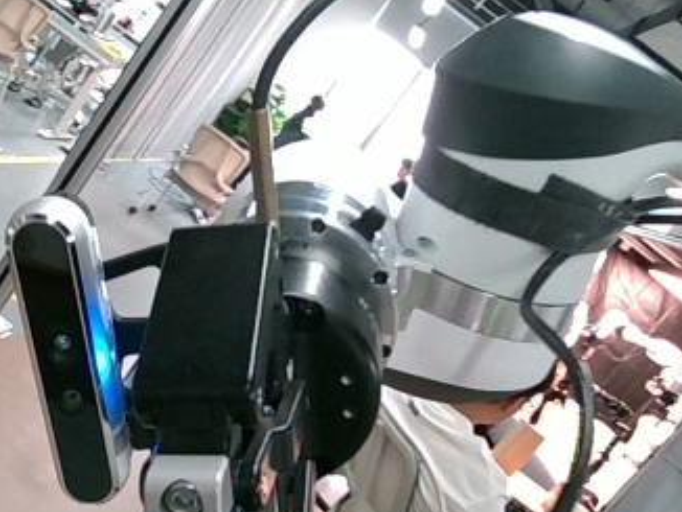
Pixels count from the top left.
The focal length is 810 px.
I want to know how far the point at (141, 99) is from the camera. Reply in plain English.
It's roughly 130.4 cm from the lens.

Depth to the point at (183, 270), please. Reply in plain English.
Close to 24.0 cm.

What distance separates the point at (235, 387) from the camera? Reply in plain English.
That's 20.9 cm.

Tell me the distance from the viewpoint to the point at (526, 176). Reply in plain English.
Close to 39.9 cm.

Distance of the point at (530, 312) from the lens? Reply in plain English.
Its depth is about 42.3 cm.

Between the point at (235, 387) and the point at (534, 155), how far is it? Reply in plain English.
My estimate is 23.3 cm.

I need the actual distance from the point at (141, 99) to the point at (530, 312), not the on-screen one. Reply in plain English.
101.6 cm

